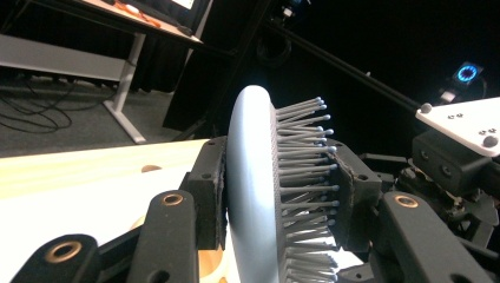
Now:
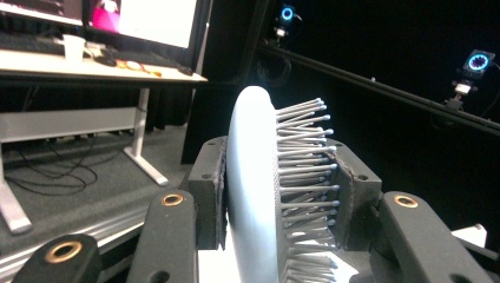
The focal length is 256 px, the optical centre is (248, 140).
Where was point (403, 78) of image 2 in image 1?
[397, 78]
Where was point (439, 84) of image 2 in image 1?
[428, 89]
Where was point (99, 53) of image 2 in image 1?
out of view
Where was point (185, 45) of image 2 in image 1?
[188, 6]
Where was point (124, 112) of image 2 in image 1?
[111, 62]
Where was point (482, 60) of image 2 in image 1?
[471, 72]
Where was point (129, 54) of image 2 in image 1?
[129, 0]
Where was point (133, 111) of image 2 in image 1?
[122, 63]
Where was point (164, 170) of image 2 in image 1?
[143, 131]
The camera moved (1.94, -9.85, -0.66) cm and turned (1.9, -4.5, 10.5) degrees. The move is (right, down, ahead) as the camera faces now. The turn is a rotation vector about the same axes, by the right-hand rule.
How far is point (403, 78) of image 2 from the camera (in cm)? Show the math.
In image 1: (397, 78)
Lens distortion: small
With the camera's turn undone = (397, 78) rotated by (-1.9, 4.5, -10.5) degrees = (410, 55)
Parallax in y = 55 - 78 = -23 px
Pixels from centre = 55 - 140 = -85 px
Depth = (focal length × move down - pixels from centre × move ahead) / parallax = (256 × (-9.85) - (-85) × (-0.66)) / (-23) = (-2521.6 - 56.1) / (-23) = -2577.7 / (-23) = 112.1 cm
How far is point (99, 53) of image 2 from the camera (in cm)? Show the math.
In image 1: out of view, so can't triangulate
Estimated depth ≈ 121.7 cm
